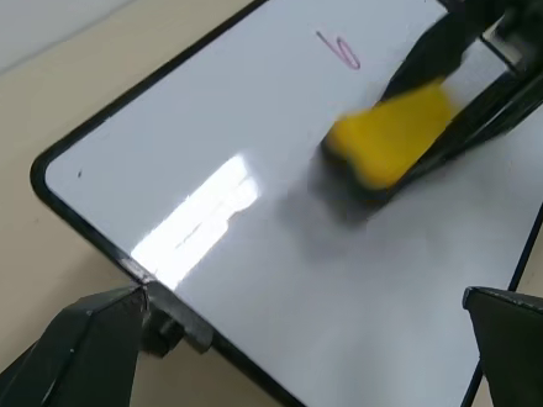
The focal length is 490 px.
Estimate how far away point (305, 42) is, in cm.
24.6
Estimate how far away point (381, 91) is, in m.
0.26
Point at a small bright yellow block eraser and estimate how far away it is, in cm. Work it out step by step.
Position in the image: (381, 141)
Endpoints: (375, 105), (420, 156)
Span in pixels = sqrt((420 - 375)^2 + (156 - 105)^2) = 68 px
Real span ≈ 2.6 cm
Depth = focal length * real span / span in pixels = 490 * 2.6 / 68 = 18.7 cm
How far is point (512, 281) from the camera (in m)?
0.25
